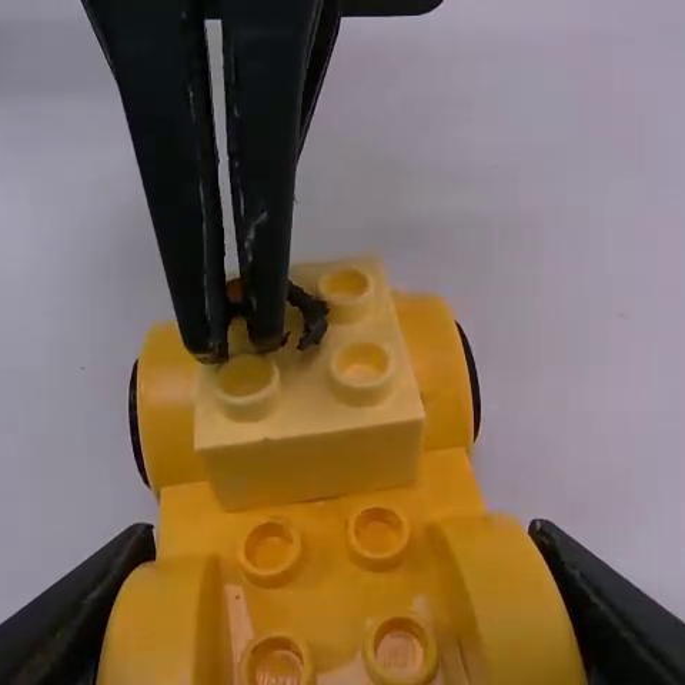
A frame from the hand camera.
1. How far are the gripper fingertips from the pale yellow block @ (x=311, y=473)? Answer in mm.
approximately 19mm
